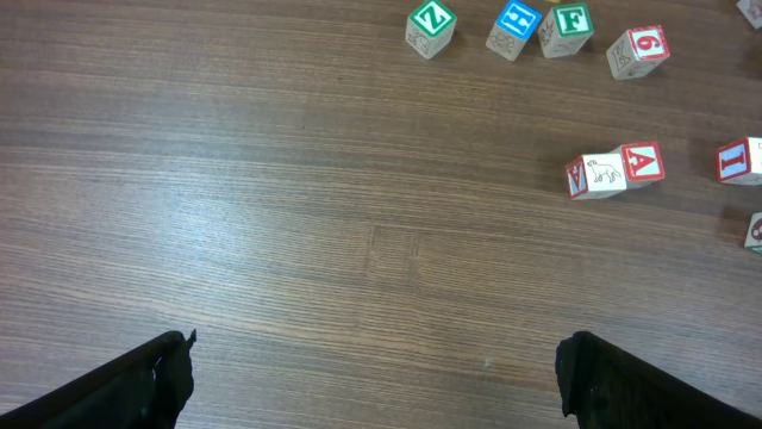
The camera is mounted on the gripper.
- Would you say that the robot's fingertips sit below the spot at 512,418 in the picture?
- no
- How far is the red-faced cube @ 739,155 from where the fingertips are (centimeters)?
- approximately 35.7 centimetres
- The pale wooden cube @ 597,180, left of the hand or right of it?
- right
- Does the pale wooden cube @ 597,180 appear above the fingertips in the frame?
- yes
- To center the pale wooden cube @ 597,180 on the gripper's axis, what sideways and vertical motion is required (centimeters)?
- right: 16.1 centimetres, then down: 3.1 centimetres
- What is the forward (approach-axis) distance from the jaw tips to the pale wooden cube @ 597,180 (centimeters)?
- approximately 20.1 centimetres
